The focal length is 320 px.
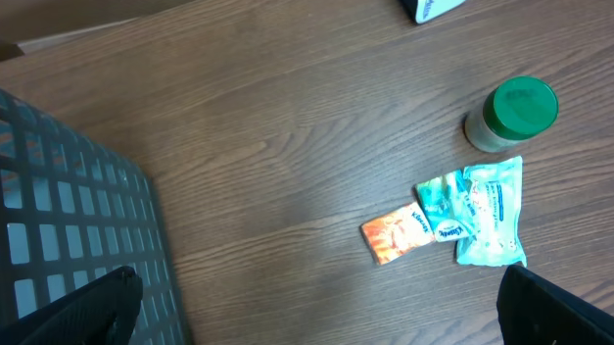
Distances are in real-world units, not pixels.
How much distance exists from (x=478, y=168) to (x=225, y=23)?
16.19 inches

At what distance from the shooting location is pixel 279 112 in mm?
447

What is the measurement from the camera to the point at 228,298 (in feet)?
1.347

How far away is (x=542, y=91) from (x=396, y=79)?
170 millimetres

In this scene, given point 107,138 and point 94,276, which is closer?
point 94,276

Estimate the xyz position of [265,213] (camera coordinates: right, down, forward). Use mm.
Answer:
(-55, 54, 425)

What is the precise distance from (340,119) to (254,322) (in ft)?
0.947

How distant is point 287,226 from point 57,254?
0.247 meters

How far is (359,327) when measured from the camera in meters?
0.388

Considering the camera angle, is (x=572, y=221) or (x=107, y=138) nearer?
(x=572, y=221)

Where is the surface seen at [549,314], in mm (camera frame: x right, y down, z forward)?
(53, 31, 68)

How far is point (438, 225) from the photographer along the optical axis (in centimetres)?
37.0

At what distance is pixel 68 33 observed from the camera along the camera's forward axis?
0.523 m

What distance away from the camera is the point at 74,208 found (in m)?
0.255

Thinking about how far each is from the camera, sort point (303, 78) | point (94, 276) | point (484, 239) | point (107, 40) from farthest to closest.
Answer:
point (107, 40)
point (303, 78)
point (484, 239)
point (94, 276)

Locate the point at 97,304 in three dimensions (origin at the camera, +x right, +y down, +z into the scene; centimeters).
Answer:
(-4.8, 3.0, 7.3)

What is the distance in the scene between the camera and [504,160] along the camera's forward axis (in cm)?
40.3

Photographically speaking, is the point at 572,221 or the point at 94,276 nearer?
the point at 94,276

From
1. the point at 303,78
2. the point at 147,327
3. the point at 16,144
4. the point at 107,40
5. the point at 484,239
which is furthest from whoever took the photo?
the point at 107,40

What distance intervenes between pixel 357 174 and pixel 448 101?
158 millimetres

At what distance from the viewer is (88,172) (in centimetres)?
29.0

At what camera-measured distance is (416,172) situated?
413mm

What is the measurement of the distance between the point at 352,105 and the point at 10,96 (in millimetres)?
349
